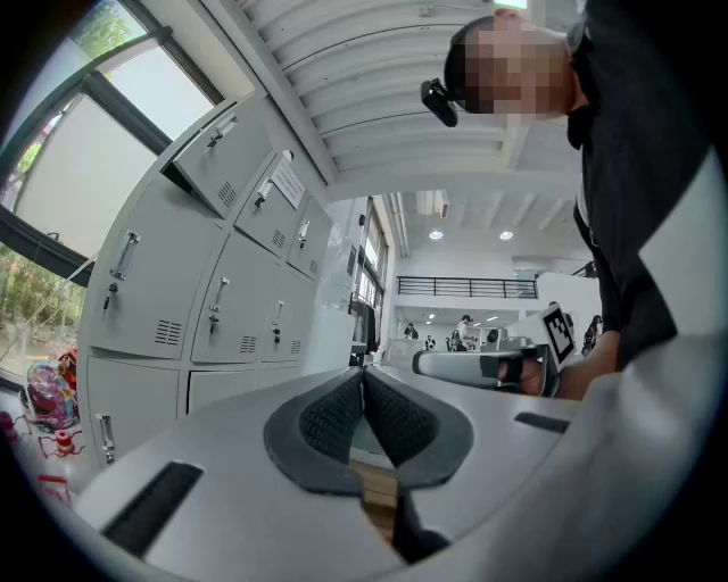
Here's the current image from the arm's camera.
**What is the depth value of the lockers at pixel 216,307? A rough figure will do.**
Around 44 cm.

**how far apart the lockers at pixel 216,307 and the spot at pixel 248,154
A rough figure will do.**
Around 55 cm.

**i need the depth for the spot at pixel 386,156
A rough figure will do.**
Around 155 cm.

